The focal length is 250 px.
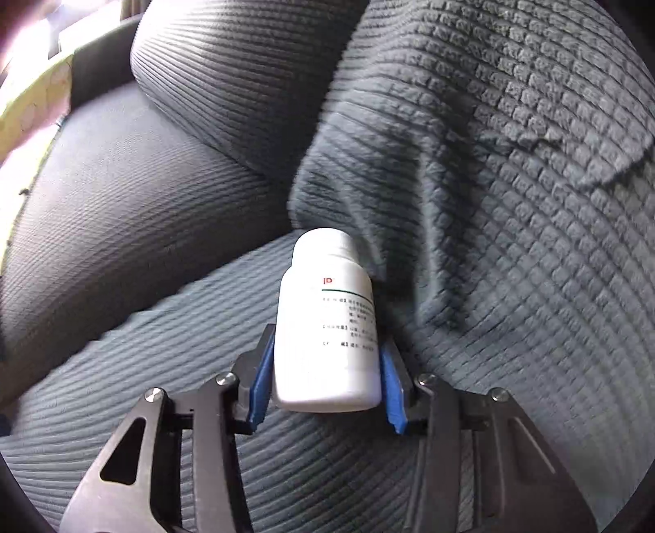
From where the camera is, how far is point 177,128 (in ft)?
0.66

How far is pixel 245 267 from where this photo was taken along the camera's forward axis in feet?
0.51

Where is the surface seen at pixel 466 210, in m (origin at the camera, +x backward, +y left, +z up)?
(-0.077, -0.048, 0.020)

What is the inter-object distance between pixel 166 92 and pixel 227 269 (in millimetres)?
221

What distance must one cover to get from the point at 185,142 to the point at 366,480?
0.940 ft

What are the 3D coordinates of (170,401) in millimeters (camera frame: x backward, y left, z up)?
(-61, 52, -44)

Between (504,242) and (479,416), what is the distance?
0.06m

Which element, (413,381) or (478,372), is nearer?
(413,381)

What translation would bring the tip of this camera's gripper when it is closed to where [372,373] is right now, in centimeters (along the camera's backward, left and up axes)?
(4.5, -1.5, -0.2)

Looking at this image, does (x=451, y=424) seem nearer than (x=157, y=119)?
Yes

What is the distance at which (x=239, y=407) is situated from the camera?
6.6 centimetres

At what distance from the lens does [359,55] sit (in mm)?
83

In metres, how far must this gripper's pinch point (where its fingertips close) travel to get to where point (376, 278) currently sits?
0.04

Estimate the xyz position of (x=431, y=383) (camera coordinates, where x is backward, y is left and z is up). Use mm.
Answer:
(-73, -34, -39)

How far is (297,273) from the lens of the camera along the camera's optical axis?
0.347 ft

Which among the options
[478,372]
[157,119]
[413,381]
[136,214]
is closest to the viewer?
[413,381]

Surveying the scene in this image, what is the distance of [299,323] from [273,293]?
0.06 meters

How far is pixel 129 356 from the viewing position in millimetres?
107

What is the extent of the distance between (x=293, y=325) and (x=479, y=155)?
0.09m

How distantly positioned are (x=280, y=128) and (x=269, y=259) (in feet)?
0.27

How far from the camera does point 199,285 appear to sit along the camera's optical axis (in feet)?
0.47

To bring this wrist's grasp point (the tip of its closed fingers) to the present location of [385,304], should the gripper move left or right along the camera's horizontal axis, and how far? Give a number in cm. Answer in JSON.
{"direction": "right", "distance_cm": 3.0}

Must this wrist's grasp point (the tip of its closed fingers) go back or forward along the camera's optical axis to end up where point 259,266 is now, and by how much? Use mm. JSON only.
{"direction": "forward", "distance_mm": 27}

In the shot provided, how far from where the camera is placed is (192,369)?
4.45 inches

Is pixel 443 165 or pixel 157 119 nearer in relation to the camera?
pixel 443 165

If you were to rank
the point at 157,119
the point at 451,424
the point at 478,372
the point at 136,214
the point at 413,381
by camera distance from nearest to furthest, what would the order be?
the point at 451,424
the point at 413,381
the point at 478,372
the point at 136,214
the point at 157,119

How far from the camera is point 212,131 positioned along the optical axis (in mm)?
159
